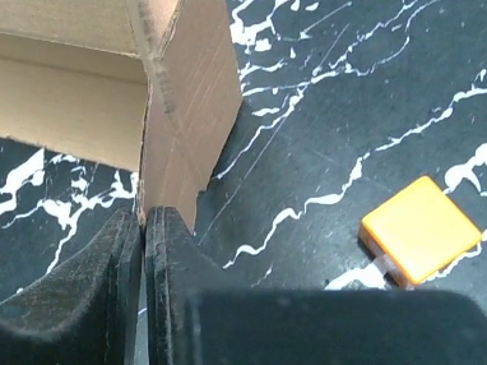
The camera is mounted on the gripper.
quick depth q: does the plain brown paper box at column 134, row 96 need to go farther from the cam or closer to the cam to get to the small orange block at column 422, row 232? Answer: closer
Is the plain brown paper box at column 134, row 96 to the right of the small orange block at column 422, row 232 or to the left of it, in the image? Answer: left
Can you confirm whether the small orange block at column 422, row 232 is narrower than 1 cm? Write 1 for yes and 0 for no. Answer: 0
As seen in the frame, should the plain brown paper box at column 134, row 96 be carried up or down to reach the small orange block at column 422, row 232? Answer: down
